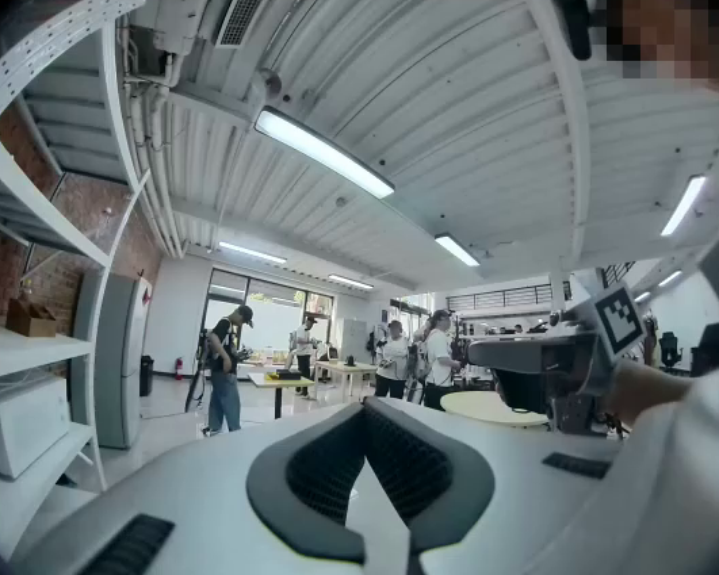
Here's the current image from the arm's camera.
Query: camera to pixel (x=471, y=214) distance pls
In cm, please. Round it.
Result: 240 cm.
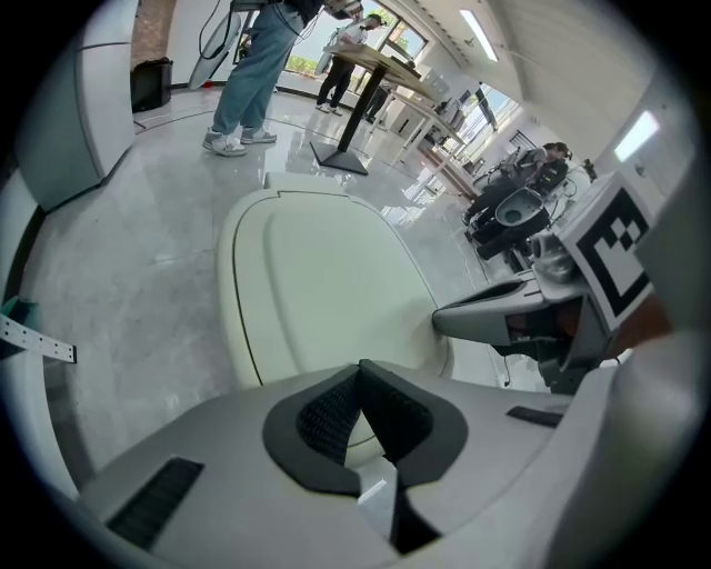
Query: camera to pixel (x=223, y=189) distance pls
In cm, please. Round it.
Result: 56 cm.
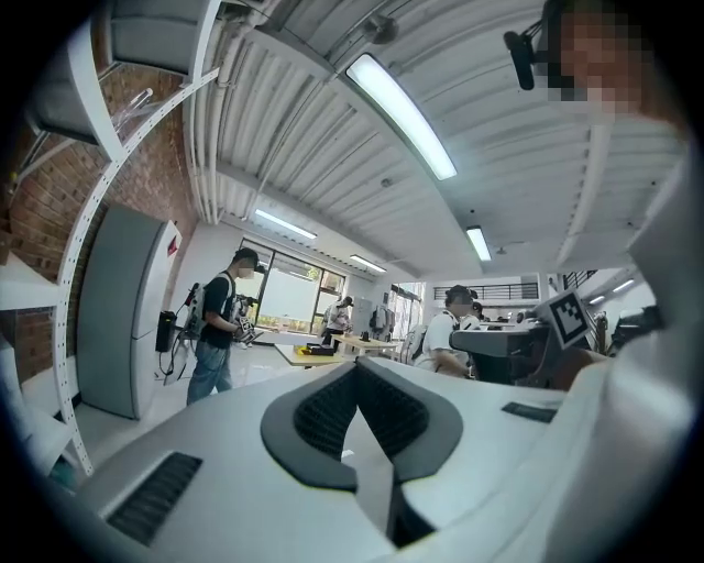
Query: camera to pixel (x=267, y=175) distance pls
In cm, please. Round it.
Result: 174 cm.
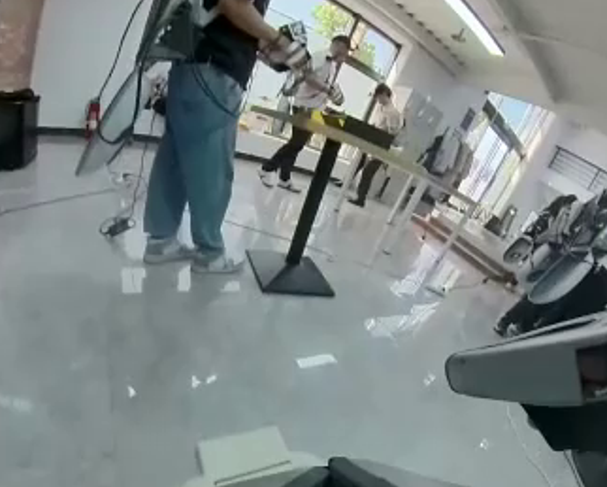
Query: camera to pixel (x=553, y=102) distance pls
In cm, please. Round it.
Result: 325 cm.
